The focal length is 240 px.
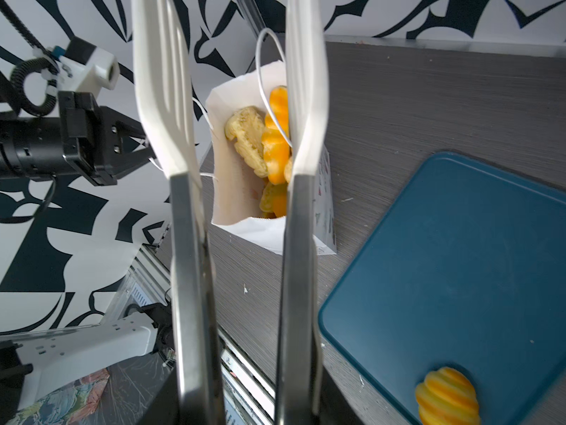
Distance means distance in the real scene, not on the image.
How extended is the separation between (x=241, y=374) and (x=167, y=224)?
19.62 inches

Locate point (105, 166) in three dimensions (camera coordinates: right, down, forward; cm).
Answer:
(-18.9, -4.6, 23.0)

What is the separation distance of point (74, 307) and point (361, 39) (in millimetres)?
1023

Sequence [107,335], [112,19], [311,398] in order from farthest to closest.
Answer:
[112,19]
[107,335]
[311,398]

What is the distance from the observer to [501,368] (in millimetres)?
374

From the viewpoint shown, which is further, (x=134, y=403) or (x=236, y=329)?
(x=134, y=403)

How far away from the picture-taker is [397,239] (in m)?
0.46

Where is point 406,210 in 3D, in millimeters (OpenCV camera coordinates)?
(217, -2, 466)

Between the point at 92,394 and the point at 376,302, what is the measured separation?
0.77 metres

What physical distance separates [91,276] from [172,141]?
2.553 feet

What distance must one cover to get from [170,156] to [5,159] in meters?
0.27

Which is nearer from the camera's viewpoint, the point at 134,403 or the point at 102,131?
the point at 102,131

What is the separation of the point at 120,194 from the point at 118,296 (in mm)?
323

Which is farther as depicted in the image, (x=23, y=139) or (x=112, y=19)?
(x=112, y=19)

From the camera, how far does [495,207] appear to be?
424mm

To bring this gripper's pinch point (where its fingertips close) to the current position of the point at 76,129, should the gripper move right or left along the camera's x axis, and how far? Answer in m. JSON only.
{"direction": "left", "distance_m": 0.185}

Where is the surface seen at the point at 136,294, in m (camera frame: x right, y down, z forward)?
(-0.448, 0.233, 0.666)

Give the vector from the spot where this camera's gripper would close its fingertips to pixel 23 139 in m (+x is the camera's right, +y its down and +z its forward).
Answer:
(-0.235, -0.118, 0.104)

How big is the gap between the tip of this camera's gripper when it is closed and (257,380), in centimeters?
48.2

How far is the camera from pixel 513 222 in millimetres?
412

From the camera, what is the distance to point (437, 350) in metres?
0.40

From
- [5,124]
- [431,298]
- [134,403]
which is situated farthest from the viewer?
[134,403]

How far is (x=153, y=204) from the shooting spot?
69.2cm

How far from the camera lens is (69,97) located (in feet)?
0.68

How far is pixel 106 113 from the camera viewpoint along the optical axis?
0.770ft

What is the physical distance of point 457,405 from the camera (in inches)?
13.60

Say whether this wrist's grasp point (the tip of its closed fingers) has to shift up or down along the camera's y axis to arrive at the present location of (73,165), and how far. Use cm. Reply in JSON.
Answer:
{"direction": "up", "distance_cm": 9.5}
